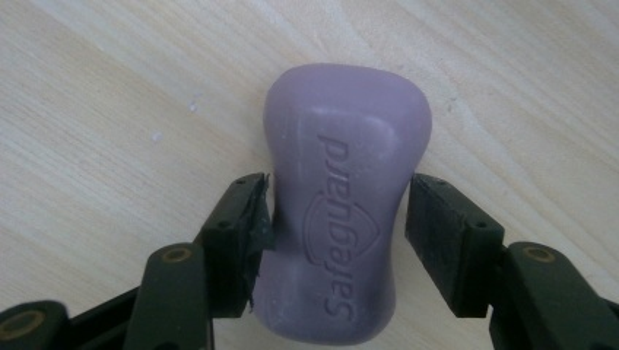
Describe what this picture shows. Two black gripper fingers are on either side of a purple Safeguard soap bar lying on a light wood-grain surface.
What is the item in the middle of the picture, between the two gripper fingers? A bar of soap
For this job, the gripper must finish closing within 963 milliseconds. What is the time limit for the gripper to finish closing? 963 milliseconds
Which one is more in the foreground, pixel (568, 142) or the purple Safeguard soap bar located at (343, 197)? purple Safeguard soap bar located at (343, 197)
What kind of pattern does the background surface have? Light wood grain
